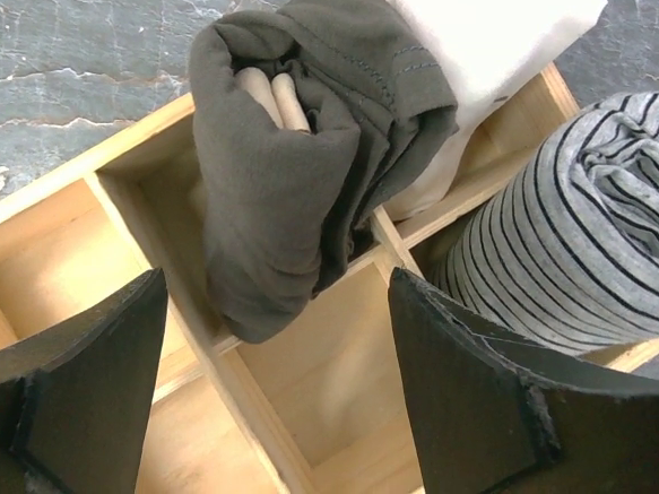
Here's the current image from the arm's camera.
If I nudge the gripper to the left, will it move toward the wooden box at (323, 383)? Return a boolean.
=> false
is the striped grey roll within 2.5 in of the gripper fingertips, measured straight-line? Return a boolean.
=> false
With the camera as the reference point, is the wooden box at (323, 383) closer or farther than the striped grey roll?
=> farther
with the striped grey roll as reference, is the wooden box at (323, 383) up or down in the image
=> down
